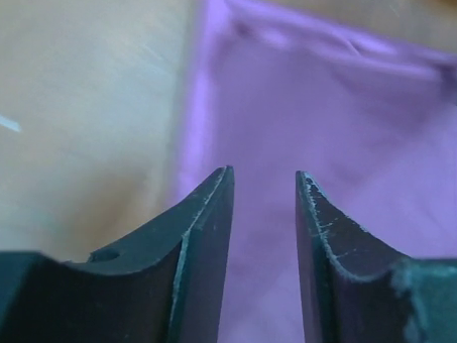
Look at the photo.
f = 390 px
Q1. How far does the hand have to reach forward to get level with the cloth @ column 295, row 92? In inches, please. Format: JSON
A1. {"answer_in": 4.8}

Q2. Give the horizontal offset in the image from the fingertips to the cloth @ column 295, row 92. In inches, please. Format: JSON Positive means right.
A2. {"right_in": 0.6}

